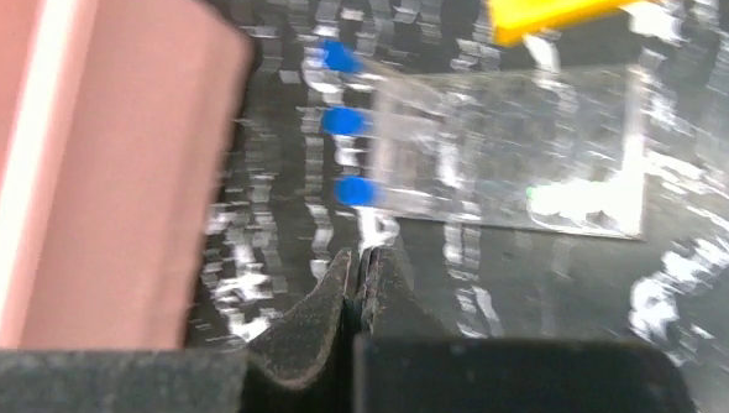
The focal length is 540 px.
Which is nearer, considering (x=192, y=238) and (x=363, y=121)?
(x=363, y=121)

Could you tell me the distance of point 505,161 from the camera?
0.284 meters

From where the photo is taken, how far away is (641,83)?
25.2cm

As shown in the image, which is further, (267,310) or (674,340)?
(267,310)

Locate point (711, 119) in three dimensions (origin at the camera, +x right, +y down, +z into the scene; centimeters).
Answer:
(16.0, -4.0, 23.7)

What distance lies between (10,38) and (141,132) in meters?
0.189

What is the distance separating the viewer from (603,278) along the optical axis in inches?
10.11

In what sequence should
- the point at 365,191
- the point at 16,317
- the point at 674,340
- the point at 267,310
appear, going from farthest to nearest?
the point at 267,310, the point at 365,191, the point at 16,317, the point at 674,340

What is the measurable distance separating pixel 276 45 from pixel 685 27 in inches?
9.74

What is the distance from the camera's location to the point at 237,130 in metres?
0.380

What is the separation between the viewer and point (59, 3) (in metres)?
0.244

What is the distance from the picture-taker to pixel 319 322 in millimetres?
90

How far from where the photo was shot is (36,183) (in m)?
0.251

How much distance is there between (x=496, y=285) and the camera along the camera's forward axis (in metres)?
0.283

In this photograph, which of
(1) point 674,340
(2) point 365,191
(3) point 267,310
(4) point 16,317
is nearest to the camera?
(1) point 674,340

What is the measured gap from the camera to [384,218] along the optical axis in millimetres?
319

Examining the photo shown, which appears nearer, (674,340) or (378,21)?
(674,340)

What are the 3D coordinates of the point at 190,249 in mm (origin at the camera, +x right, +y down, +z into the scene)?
(-120, 29, 378)

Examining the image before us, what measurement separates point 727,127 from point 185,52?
0.291 meters

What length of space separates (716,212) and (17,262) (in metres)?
0.321

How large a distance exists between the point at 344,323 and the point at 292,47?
30.1 cm

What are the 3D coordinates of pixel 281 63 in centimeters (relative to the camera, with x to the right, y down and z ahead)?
(-5.6, -9.7, 36.4)

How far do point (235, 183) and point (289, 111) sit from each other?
0.065 meters
